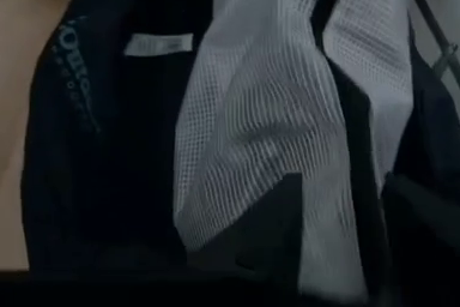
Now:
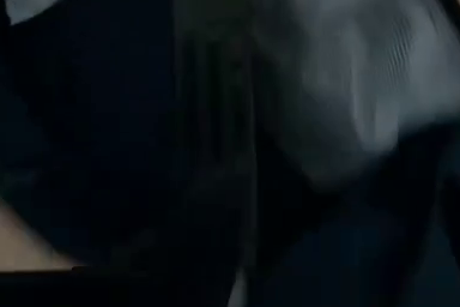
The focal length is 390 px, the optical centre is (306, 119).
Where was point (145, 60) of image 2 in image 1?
out of view
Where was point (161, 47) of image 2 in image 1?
out of view
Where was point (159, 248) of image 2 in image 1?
on the gripper
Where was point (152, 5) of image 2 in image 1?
out of view
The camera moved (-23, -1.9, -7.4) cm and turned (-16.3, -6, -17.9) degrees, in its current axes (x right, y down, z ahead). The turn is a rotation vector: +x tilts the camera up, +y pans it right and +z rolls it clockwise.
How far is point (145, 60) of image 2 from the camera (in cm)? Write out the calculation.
In image 1: out of view, so can't triangulate
Depth by eye: about 29.7 cm
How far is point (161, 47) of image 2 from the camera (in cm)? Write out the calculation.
In image 1: out of view, so can't triangulate
Depth by eye: about 30.4 cm
